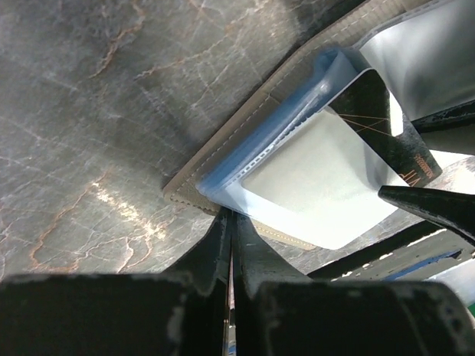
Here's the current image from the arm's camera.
From the wrist camera, does the dark VIP card show up left or right of the gripper?
right
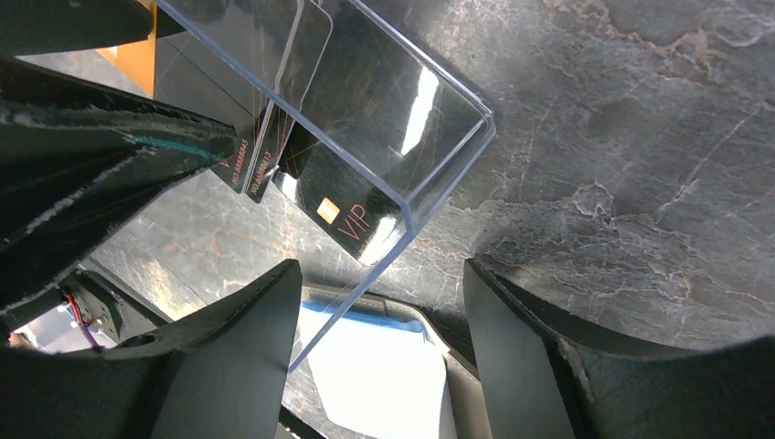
From the wrist camera, does the dark VIP card @ [332, 192] show up left or right of the gripper?
left
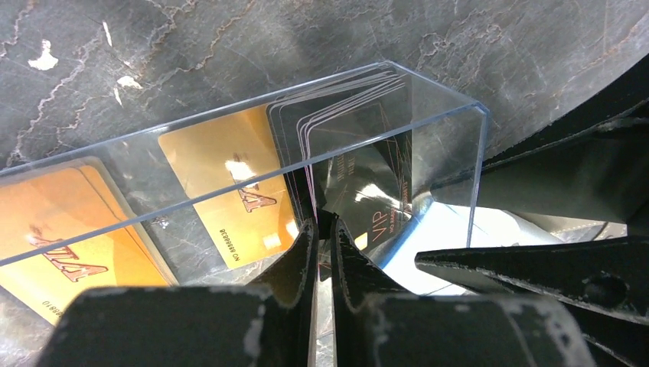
From the wrist camera, does the box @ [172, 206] show up left or right of the gripper?
left
